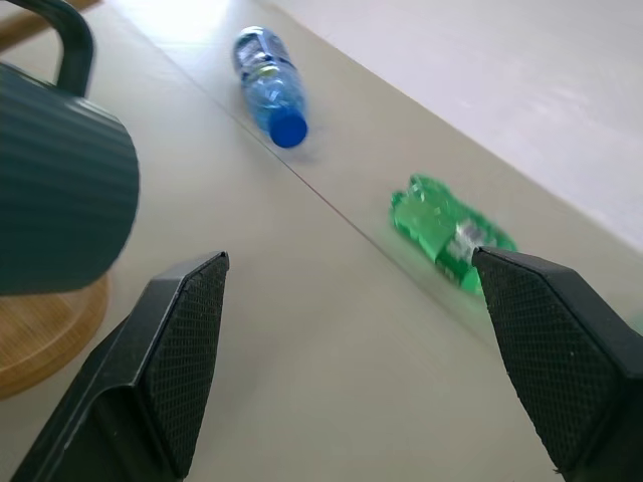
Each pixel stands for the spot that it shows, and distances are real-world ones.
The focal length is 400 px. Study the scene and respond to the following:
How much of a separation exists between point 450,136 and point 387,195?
4.74 inches

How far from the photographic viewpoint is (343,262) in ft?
1.129

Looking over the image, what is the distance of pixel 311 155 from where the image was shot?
0.425m

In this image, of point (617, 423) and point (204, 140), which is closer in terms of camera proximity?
point (617, 423)

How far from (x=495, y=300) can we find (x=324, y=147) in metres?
0.362

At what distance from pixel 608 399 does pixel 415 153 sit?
39.8cm

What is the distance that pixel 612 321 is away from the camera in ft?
0.208

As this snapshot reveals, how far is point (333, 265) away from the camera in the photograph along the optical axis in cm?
33.9

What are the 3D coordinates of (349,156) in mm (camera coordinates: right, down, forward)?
(35, -91, 425)

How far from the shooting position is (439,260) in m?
0.339

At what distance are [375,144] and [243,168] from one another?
0.146m

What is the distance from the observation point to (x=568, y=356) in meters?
0.067

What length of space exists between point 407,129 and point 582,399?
0.419 m

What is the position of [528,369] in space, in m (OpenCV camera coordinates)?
(0.042, 0.026, 0.078)

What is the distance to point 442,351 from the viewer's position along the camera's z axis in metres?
0.306

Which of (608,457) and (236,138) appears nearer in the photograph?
(608,457)

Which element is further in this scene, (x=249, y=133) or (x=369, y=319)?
(x=249, y=133)

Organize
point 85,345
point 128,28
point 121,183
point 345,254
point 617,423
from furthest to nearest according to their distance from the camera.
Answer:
point 128,28 → point 345,254 → point 85,345 → point 121,183 → point 617,423

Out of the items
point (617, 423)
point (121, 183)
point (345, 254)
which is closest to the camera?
point (617, 423)

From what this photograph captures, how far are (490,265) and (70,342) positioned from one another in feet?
0.778

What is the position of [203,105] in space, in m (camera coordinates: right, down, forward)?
(-0.130, -0.155, 0.454)

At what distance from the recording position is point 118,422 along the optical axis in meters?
0.058

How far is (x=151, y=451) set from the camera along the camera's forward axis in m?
0.064
